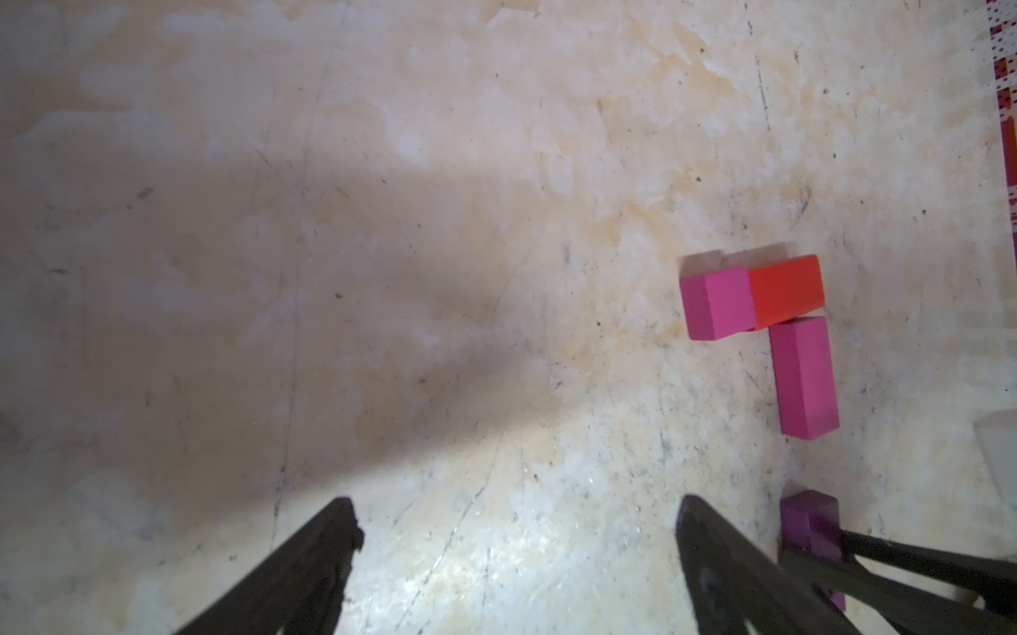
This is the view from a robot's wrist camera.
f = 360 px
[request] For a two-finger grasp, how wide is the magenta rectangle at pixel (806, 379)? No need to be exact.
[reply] Approx. 3 centimeters.
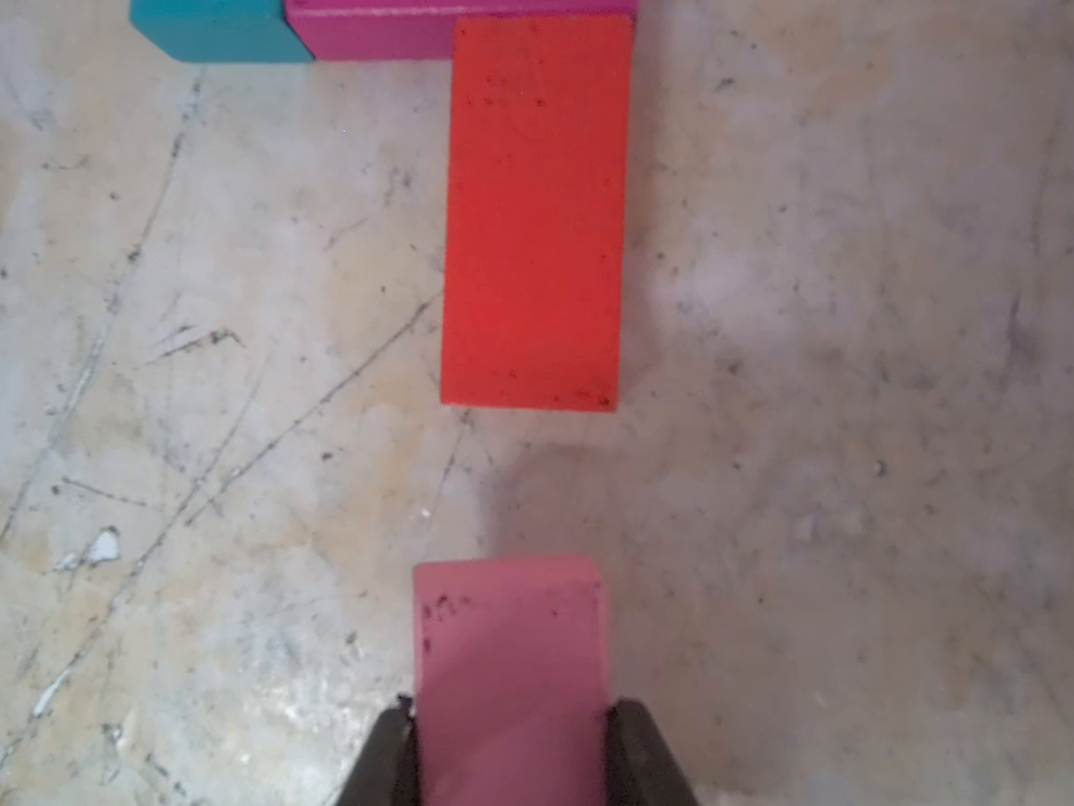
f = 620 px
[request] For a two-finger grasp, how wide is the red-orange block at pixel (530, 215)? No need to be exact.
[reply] Approx. 3 centimeters.
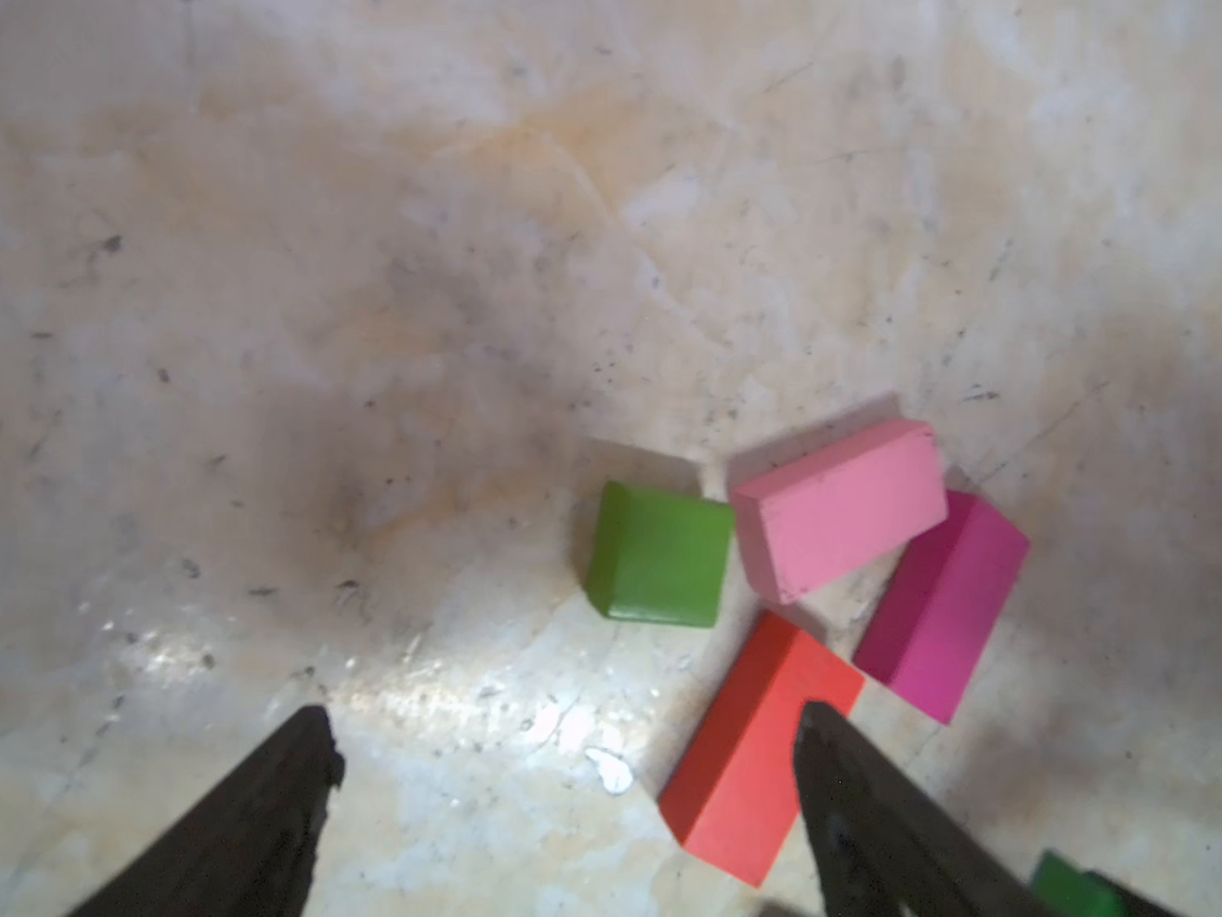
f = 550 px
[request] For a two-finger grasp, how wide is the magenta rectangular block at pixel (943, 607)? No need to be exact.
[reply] Approx. 3 centimeters.
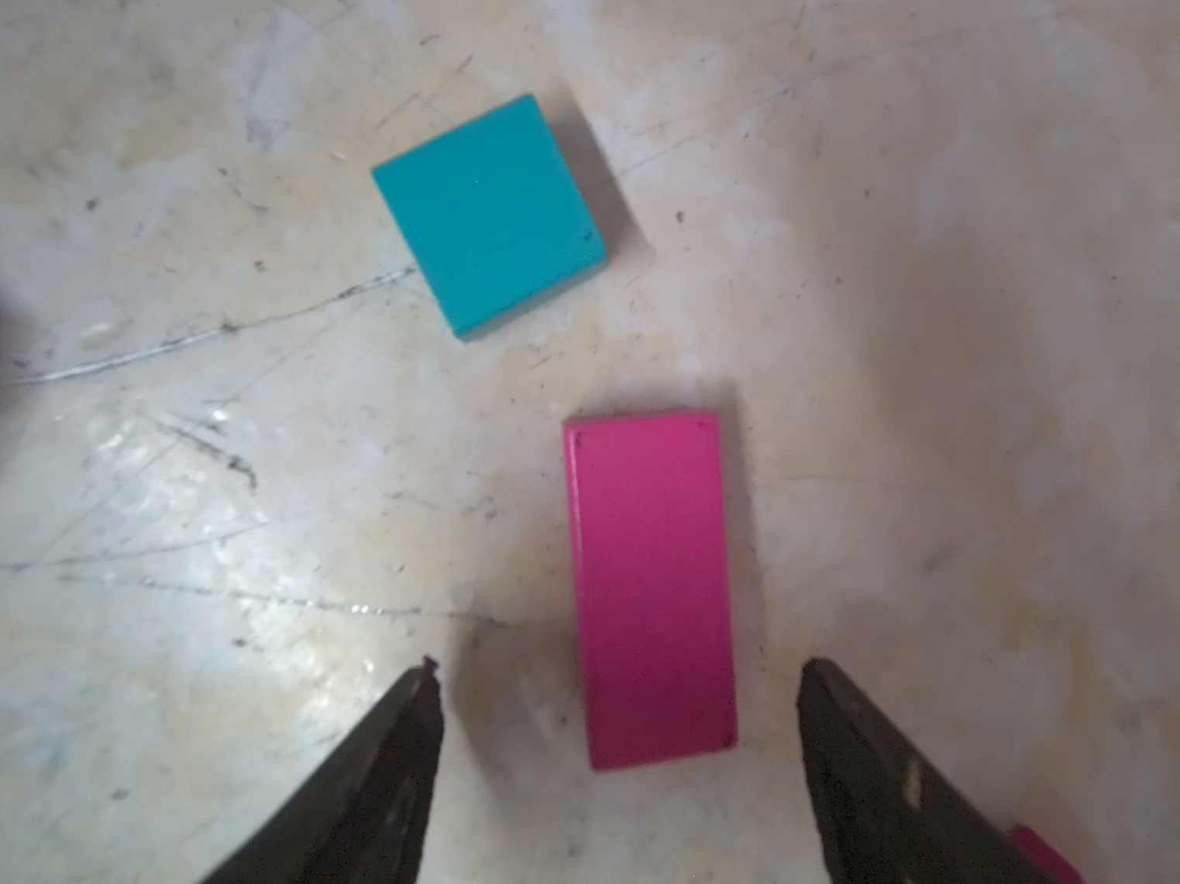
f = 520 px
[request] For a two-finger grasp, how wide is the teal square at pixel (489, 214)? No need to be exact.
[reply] Approx. 3 centimeters.
